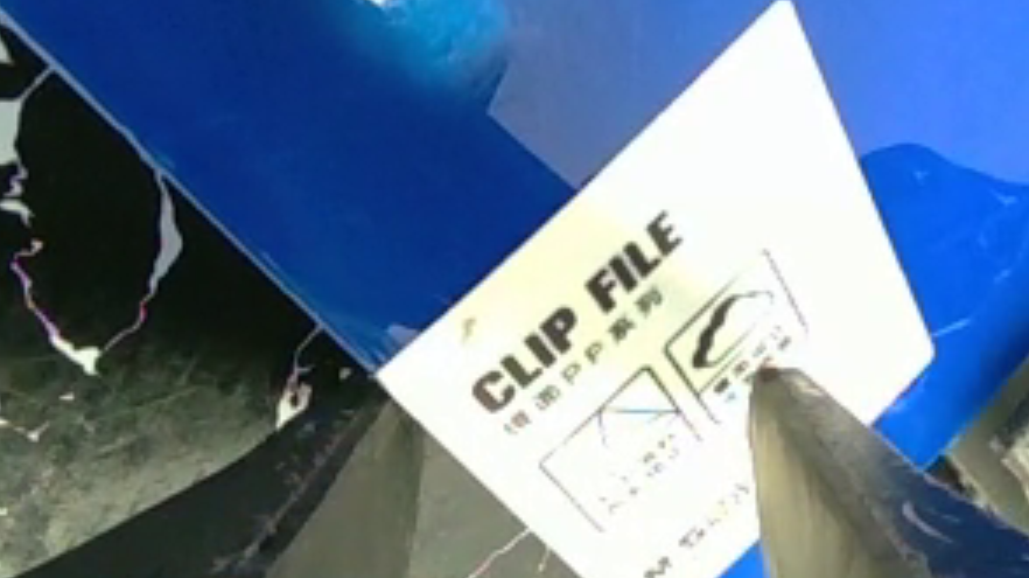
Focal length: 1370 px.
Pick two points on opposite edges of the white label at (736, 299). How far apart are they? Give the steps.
Actual span ≈ 5.7 cm
Edges: (514, 509), (863, 181)
Span in pixels = √((863 - 514)² + (509 - 181)²) = 479 px
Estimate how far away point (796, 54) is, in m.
0.150
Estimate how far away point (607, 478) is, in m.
0.153
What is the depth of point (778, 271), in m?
0.158
